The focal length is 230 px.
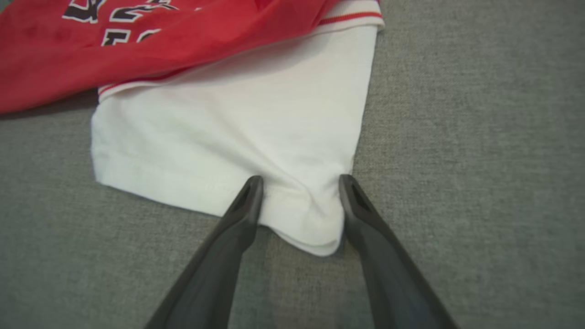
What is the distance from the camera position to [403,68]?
10.6 centimetres

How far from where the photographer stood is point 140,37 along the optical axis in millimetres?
142

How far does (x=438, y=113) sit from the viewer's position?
95mm

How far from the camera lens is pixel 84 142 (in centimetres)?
13.1

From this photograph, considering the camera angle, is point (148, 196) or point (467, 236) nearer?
point (467, 236)

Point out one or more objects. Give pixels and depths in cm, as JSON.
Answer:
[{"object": "white sleeve", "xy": [255, 137], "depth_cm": 10.7}]

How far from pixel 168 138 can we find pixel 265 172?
0.182 feet

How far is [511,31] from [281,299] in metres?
0.163

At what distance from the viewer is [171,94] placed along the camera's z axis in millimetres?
119

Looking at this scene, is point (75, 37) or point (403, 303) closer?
point (403, 303)

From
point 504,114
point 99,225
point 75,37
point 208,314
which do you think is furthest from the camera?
point 75,37

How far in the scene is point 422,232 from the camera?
0.264ft

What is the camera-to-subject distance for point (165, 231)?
101 mm

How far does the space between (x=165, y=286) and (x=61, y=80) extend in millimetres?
141

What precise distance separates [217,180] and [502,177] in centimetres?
11.5

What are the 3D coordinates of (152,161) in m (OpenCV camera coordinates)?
(-0.070, -0.001, 0.112)

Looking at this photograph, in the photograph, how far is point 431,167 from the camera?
0.087m

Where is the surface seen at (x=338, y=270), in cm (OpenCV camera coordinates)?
(1.7, 4.0, 8.2)
